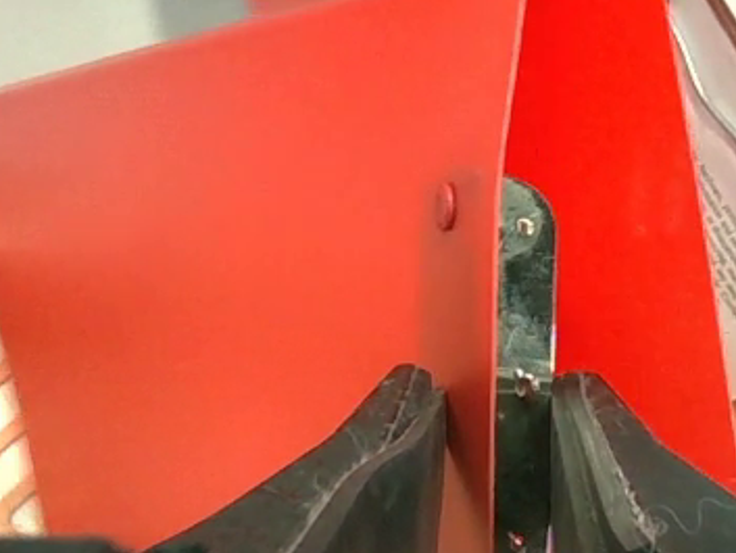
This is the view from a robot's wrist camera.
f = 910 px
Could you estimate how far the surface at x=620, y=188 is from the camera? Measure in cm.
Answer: 17.4
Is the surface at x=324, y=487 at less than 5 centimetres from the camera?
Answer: No
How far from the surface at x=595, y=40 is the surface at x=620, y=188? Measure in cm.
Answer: 2.9
